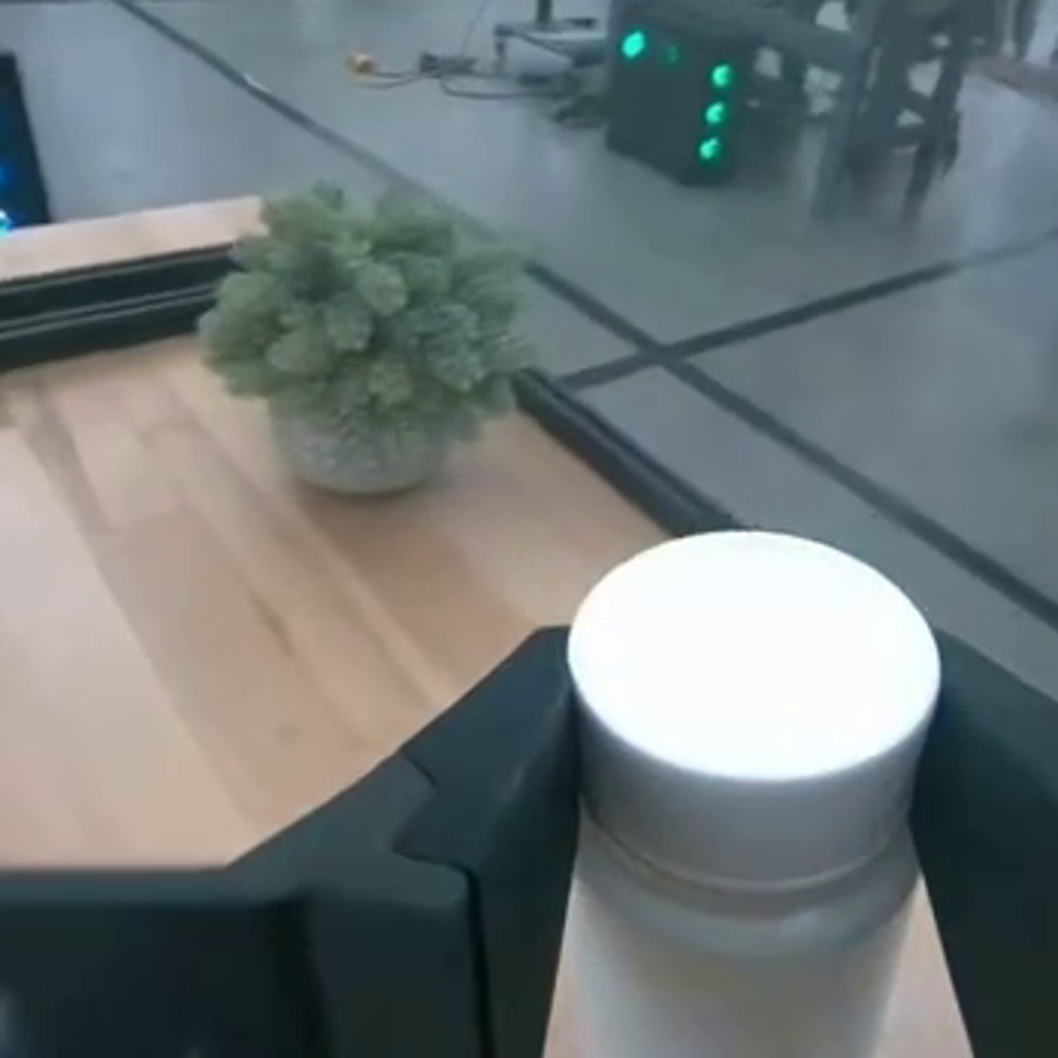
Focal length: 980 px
If a function returns true when its first argument is nearer the camera, does `check(the white bottle cap near (x=751, y=648), the bushy green potted plant near (x=355, y=331))` return true? Yes.
When adding a border on one side to centre the bushy green potted plant near (x=355, y=331), which side is left without a border, left or right? Right.
Suppose a hand passes sideways just in front of the lens, blocking the bushy green potted plant near (x=355, y=331) later than the white bottle cap near (x=751, y=648). From which side, right or left, did it enter? Right.
If you moved each item into the custom-cut foam slot meant for the other, which would drop in easily, the white bottle cap near (x=751, y=648) or the bushy green potted plant near (x=355, y=331)? The white bottle cap.
